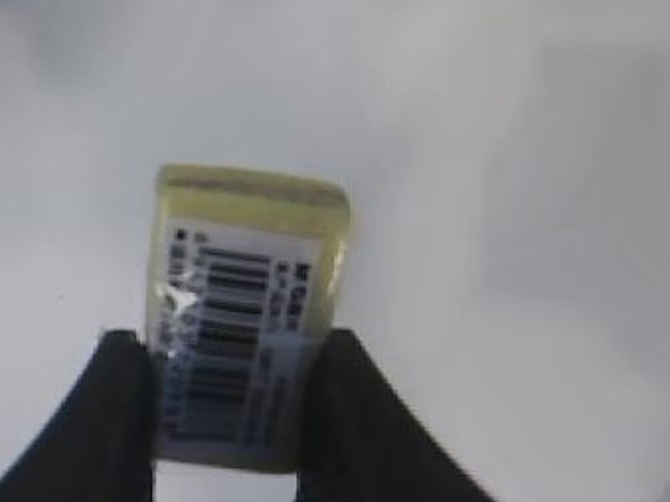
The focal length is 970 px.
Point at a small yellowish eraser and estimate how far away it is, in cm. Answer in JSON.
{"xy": [248, 261], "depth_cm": 10.5}
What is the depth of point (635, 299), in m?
0.210
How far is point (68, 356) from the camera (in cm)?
21.7
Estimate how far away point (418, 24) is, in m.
0.207
